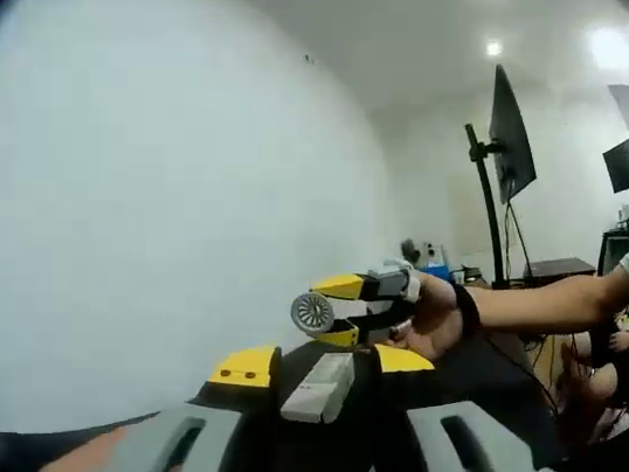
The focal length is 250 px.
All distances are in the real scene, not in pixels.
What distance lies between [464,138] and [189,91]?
7.864 ft

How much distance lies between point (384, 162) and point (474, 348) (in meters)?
2.054

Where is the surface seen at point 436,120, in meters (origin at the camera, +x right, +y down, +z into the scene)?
(1.250, -1.189, 2.117)

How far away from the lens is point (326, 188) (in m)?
1.195

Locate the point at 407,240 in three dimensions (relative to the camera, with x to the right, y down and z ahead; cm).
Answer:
(91.1, 3.9, 230.6)

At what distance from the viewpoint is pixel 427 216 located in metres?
2.268

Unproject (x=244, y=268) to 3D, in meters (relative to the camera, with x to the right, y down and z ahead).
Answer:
(-0.200, 0.092, 0.685)

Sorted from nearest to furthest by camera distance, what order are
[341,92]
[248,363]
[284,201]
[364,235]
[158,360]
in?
[248,363] → [158,360] → [284,201] → [364,235] → [341,92]

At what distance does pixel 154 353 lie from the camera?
1.320ft

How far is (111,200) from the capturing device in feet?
1.253

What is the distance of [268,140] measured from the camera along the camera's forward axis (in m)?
0.871

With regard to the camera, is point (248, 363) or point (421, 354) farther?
point (421, 354)

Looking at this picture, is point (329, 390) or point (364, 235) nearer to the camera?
point (329, 390)

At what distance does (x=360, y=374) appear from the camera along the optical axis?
0.522 m

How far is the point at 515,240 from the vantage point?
1757mm

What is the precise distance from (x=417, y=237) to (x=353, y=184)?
120.3 cm

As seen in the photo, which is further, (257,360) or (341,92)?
(341,92)

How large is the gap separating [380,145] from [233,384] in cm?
251.0

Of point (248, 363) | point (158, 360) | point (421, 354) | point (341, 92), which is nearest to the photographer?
point (248, 363)

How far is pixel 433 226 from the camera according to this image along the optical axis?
2.240 metres

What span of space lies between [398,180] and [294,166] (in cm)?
172.4

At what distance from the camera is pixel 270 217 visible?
2.691 ft

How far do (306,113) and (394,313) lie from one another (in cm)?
116.9
